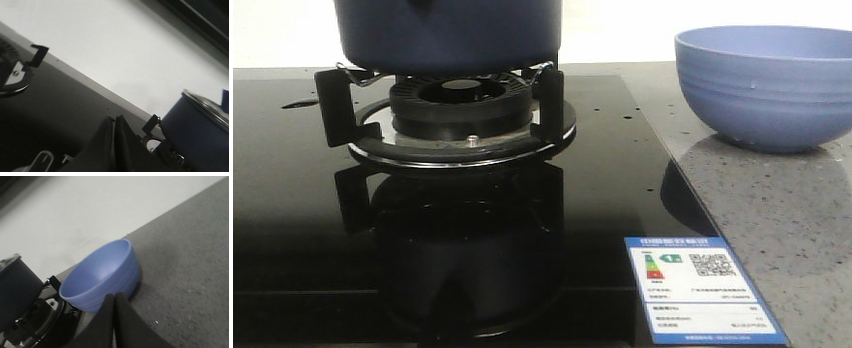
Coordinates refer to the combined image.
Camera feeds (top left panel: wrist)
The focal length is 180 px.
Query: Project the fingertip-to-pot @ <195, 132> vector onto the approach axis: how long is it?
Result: Roughly 146 millimeters.
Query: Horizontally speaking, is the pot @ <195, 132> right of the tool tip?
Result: Yes.
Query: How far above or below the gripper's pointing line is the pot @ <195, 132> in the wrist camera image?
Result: Down by 115 millimeters.
